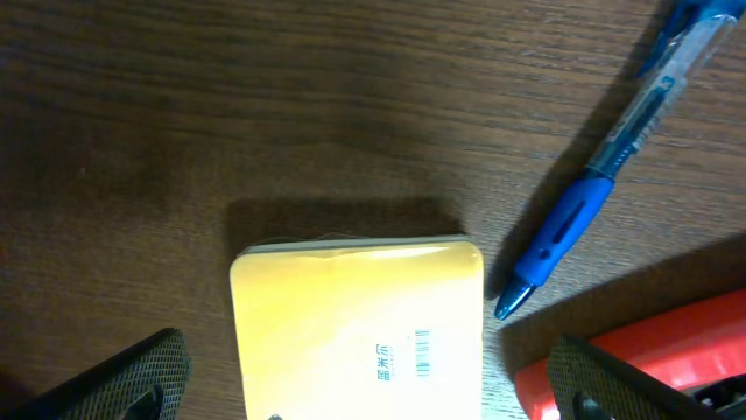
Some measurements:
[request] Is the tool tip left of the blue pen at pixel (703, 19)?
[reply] Yes.
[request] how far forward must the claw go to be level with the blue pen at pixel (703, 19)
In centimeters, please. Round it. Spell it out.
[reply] Five centimetres.
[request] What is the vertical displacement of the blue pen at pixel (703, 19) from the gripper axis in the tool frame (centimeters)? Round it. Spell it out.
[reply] Up eight centimetres.
